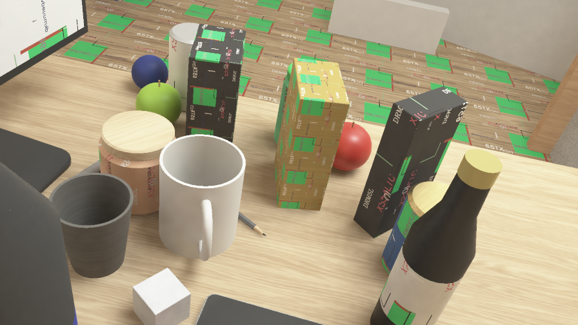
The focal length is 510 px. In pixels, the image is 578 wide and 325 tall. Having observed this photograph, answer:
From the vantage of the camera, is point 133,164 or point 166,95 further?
point 166,95

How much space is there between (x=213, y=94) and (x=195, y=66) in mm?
43

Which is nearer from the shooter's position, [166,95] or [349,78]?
[166,95]

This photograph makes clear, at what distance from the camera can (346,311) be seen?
1.797 ft

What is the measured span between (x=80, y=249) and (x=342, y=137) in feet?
1.197

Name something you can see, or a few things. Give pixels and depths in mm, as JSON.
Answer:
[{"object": "bottle", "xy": [438, 247], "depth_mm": 431}, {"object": "box", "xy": [214, 81], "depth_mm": 623}, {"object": "jar", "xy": [136, 154], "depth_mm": 548}, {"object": "cup", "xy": [94, 208], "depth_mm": 542}]

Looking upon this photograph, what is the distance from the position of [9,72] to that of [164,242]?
279mm

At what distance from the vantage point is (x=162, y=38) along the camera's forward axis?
2.738 metres

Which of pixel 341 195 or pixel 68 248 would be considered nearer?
pixel 68 248

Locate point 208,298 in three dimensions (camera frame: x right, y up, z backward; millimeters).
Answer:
(-83, -140, -522)

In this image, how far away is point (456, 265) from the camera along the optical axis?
1.424 feet

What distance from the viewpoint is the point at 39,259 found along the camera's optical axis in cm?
25.6

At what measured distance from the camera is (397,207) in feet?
2.062

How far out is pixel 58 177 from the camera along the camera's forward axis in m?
0.630

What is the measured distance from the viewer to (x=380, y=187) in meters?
0.603

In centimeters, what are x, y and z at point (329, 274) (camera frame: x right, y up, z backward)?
(4.7, -12.9, -58.4)

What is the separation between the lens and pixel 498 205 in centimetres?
73.5

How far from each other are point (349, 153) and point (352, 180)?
0.048 meters
